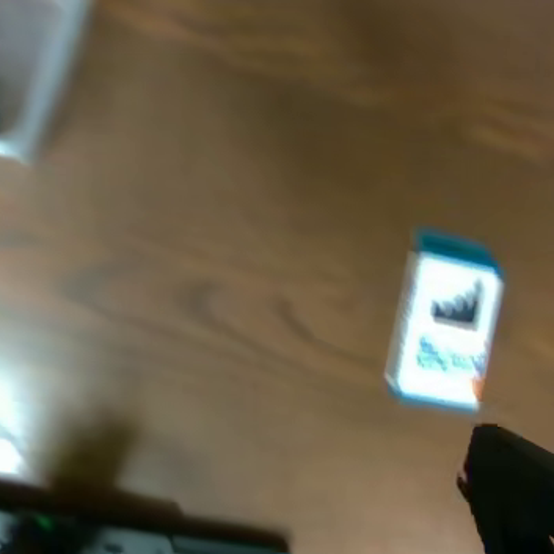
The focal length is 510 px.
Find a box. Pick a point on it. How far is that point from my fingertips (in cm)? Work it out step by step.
Where the fingertips would meet: pixel (215, 467), depth ≈ 9.5 cm
Box: pixel (452, 284), depth ≈ 44.2 cm
Ahead = object depth − fingertip depth = 44.2 − 9.5 = 34.7 cm
Right of the fingertips ≈ 20.6 cm
Down from the fingertips ≈ -3.1 cm
Distance = √(ahead² + right² + down²) = √(34.7² + 20.6² + (-3.1)²) = 40.5 cm
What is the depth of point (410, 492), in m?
0.460
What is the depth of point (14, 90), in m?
0.392
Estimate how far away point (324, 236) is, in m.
0.441
